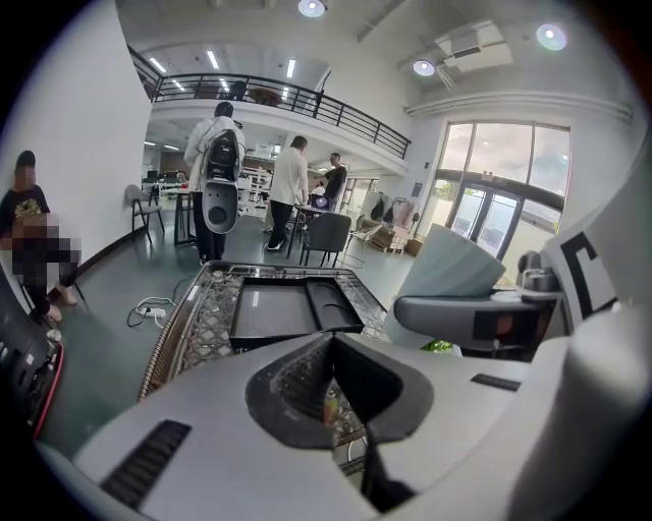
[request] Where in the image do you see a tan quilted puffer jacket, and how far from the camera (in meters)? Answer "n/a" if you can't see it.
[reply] n/a
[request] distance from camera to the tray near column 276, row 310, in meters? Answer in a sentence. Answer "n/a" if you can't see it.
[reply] Along the camera's viewing axis, the tray near column 276, row 310 is 0.38 m out.
